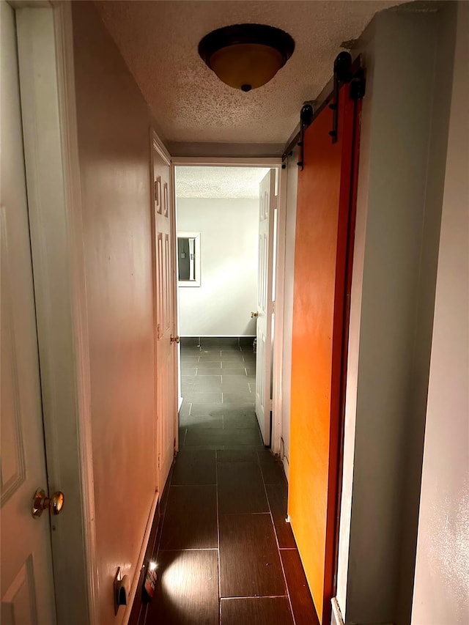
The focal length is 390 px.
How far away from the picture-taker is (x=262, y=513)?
2367 mm

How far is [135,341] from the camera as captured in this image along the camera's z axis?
68.2 inches

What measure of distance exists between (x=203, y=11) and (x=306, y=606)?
91.8 inches

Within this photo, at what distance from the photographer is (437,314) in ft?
3.23

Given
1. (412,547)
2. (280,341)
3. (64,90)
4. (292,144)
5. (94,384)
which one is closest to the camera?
(64,90)

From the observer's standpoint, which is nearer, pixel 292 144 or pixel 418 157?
pixel 418 157

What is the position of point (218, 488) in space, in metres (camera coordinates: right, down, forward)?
(-0.11, 1.18, 2.61)

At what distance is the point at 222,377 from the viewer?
4.84 metres

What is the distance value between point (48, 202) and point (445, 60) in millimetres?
1189

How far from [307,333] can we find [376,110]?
0.95 m

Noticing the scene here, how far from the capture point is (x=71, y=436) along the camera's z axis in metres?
1.04

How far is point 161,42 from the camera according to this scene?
4.35ft

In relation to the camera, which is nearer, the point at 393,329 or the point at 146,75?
the point at 393,329

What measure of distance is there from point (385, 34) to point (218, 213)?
4975 mm

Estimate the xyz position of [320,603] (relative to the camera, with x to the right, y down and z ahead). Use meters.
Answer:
(0.36, 1.22, 1.64)

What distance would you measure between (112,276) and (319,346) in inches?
34.3

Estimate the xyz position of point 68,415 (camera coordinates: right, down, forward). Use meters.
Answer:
(-0.44, 0.28, 1.04)

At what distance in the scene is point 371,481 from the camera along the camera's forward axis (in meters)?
1.41

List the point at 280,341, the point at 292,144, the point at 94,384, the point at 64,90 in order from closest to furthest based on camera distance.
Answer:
1. the point at 64,90
2. the point at 94,384
3. the point at 292,144
4. the point at 280,341

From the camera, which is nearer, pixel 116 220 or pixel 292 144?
pixel 116 220

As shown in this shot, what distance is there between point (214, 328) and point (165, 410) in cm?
372

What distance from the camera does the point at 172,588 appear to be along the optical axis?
1.83 metres

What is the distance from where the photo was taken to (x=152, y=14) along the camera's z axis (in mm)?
1161
